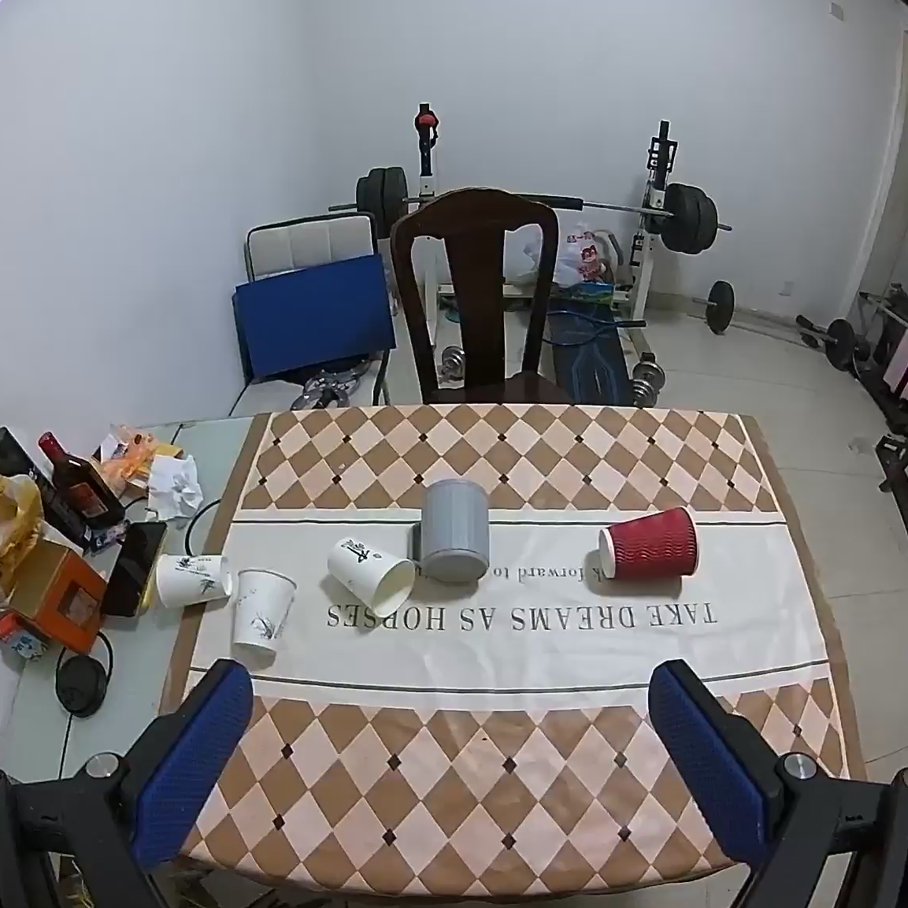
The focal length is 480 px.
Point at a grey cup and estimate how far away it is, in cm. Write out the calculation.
Pixel: (455, 530)
Opposite edges: (454, 479), (454, 584)
Apparent size = 584 − 479 = 105 px
Real size ≈ 12.3 cm
Distance from the camera = focal length × real size ÷ apparent size = 480 × 12.3 ÷ 105 = 56.2 cm
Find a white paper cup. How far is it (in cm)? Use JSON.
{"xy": [369, 570], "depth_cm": 51.8}
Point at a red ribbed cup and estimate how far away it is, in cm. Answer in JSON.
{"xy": [650, 542], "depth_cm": 51.9}
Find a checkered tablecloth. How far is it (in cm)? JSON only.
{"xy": [523, 783], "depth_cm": 43.4}
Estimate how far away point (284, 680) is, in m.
0.510
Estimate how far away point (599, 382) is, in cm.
169.1
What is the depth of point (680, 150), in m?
1.520
